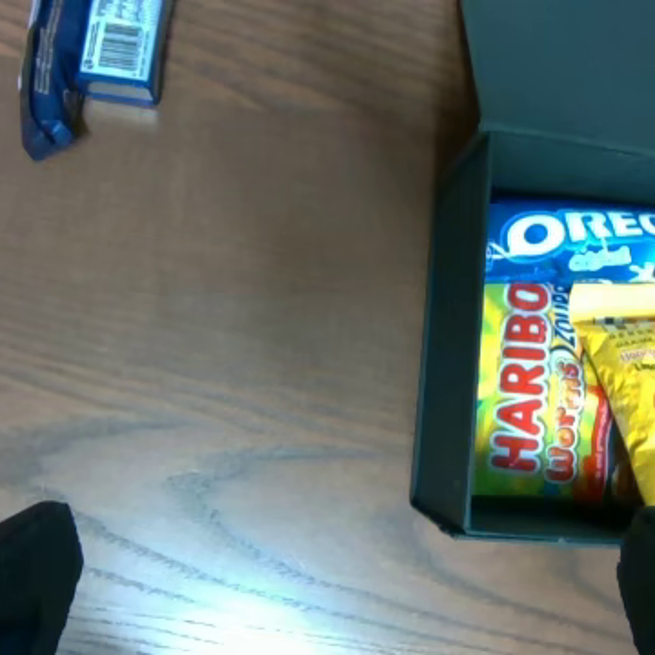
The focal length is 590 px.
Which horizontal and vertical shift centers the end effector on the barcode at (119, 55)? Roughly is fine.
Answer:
0.12 meters left and 0.07 meters up.
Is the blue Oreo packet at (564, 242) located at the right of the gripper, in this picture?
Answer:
Yes.
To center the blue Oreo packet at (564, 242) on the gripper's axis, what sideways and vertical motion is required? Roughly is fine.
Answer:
0.11 meters right and 0.02 meters down.
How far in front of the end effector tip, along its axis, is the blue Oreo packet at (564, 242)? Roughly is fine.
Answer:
0.22 meters.
